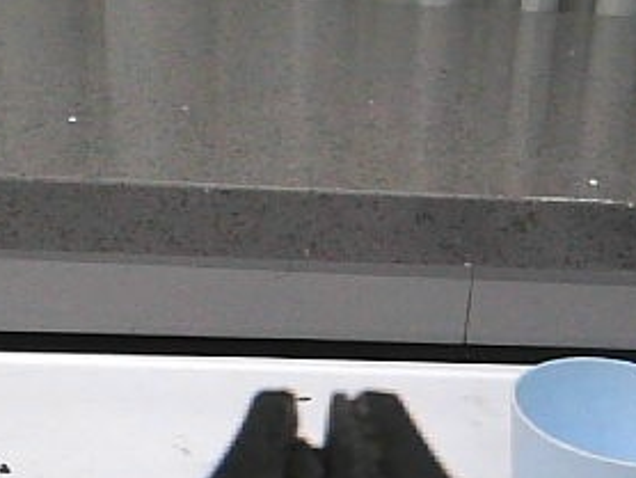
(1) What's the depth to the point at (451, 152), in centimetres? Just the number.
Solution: 64.6
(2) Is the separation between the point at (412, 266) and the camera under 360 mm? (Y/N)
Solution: N.
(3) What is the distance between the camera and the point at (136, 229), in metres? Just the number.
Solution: 0.575
